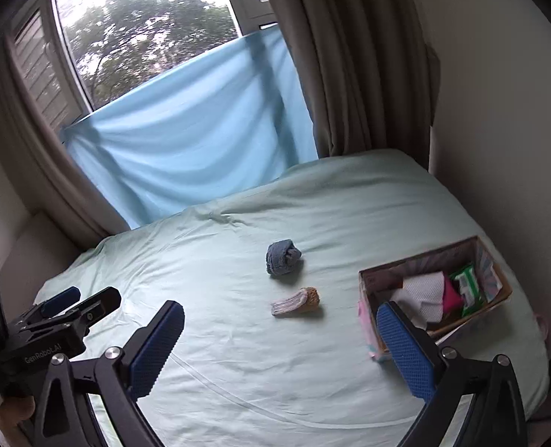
Input: Please compute the straight-line distance between the spot at 162,107 and the spot at 394,88. Measure in centimetres.
Output: about 100.0 centimeters
Input: How far is the spot at 189,65 from where the picture was taken? Measure in centimetres.
Output: about 75.6 centimeters
Input: Order the spot at 222,417 and the spot at 244,180 by distance to the camera: which is closest?
Output: the spot at 222,417
Input: I want the one farther from the camera, the spot at 162,107 or the spot at 131,187.
Output: the spot at 131,187
Input: What's the depth to the spot at 238,156? Measure in centimetres.
Output: about 106.8 centimeters
Input: From the camera, how far is the spot at 394,88? Measure in centimetres.
Output: about 72.4 centimeters
